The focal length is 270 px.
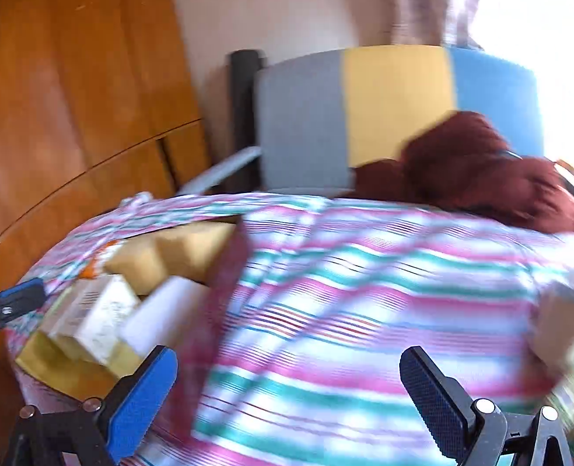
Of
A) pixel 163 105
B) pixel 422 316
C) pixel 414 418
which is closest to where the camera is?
pixel 414 418

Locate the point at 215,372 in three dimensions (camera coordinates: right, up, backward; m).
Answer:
(-0.062, -0.118, -0.203)

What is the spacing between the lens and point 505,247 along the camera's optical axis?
10.93 inches

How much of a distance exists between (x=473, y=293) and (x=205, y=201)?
20.57 inches

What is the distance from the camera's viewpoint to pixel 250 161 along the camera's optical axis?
3.745 feet

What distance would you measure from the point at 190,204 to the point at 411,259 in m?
0.476

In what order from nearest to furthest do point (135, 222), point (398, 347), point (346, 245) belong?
1. point (398, 347)
2. point (346, 245)
3. point (135, 222)

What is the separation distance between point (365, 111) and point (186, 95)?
0.994m

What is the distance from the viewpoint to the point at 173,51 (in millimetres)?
1140

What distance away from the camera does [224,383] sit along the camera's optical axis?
18.8 cm

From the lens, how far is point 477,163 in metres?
0.306

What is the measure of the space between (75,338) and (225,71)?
143.7 centimetres

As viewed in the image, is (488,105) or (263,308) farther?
(488,105)

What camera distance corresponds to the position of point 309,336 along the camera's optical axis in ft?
0.721

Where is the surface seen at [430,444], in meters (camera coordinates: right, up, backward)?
(0.099, -0.138, -0.120)

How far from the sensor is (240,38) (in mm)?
1105

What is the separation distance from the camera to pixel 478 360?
6.54 inches

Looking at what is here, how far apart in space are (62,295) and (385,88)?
3.324ft

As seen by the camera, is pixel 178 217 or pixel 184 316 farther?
pixel 178 217

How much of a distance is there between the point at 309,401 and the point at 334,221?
27.0cm

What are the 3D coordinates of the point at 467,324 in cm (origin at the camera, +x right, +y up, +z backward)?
(17.0, -8.0, -20.1)

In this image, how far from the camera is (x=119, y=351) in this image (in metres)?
0.235
